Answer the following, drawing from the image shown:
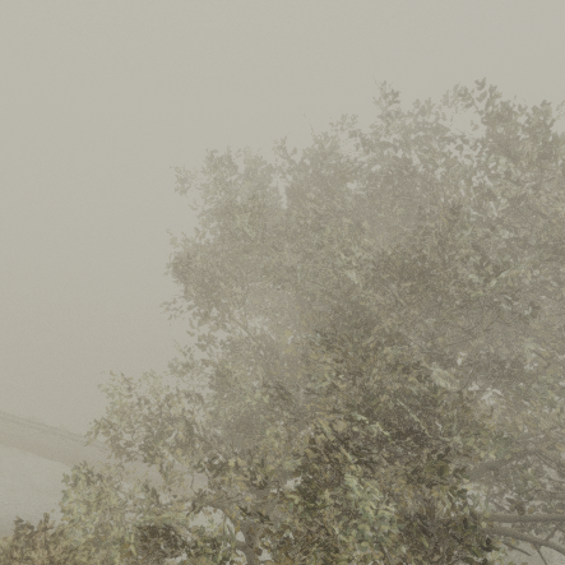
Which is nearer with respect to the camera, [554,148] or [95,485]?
[554,148]

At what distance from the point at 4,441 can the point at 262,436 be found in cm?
2181

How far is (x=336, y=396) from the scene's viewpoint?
8.49 m

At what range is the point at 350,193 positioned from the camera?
1030 centimetres

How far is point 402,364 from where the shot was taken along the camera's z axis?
7276mm

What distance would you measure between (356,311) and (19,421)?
28.7 m

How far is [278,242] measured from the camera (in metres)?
11.0

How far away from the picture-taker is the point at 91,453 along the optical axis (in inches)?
1066

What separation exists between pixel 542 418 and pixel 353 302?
491 cm

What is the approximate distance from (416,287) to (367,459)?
3449 millimetres

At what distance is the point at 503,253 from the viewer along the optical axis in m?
9.28

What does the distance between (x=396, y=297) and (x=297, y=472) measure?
3.79 meters

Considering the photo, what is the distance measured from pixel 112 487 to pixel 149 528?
12.4 feet

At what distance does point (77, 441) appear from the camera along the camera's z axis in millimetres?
27888

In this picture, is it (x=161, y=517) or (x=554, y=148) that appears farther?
(x=161, y=517)

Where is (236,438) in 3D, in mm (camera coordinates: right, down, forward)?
(-1658, 5359, 14323)

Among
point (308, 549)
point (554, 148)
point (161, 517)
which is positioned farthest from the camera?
point (161, 517)

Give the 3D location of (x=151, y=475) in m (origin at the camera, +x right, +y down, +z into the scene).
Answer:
(-8.87, 12.80, 27.08)

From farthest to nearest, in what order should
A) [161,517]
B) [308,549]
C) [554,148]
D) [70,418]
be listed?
1. [70,418]
2. [161,517]
3. [554,148]
4. [308,549]

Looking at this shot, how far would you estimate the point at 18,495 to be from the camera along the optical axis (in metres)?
18.5

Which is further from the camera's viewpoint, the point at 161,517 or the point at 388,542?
the point at 161,517
